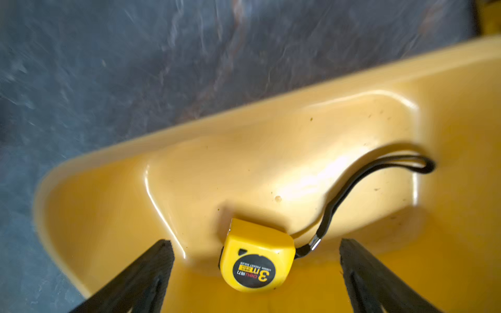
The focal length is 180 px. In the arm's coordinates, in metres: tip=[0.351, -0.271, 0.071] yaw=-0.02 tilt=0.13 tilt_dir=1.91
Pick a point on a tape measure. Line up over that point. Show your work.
Tape measure: pixel (260, 252)
Going straight down, the gripper lands at: (254, 192)
Error right in the image ≈ 0.005 m
Error up in the image ≈ -0.038 m
Image right, in the arm's axes = (cos(yaw), sin(yaw)) = (cos(-0.02), sin(-0.02)) = (1.000, -0.020)
Image up, in the arm's axes = (-sin(yaw), cos(yaw)) = (0.020, 1.000)
Move = error right * image right + error up * image up = 0.005 * (1.000, -0.020) + (-0.038) * (0.020, 1.000) = (0.004, -0.038) m
Goal = tip + move = (0.351, -0.271) + (0.004, -0.038) = (0.355, -0.309) m
Length of the move = sqrt(0.004^2 + (-0.038)^2) = 0.038 m
Lined up already (within 0.02 m)? 0.038 >= 0.02, so no
